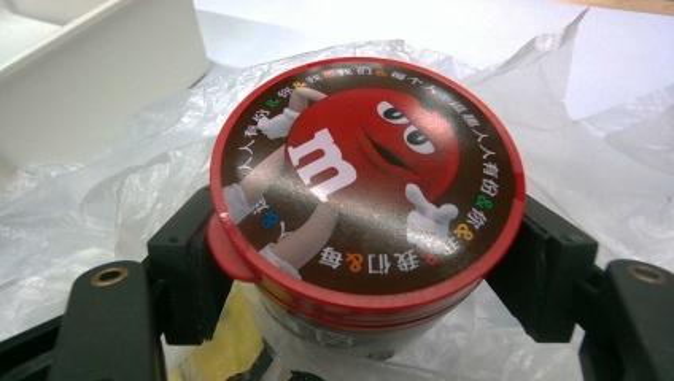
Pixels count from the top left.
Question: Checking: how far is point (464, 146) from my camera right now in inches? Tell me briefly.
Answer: Close to 3.1 inches.

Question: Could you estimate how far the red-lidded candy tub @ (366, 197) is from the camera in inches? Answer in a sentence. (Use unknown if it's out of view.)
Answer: It's about 2.8 inches away.

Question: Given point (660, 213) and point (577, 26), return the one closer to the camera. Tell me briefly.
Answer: Point (660, 213), it seems.

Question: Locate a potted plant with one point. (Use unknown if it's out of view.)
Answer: unknown

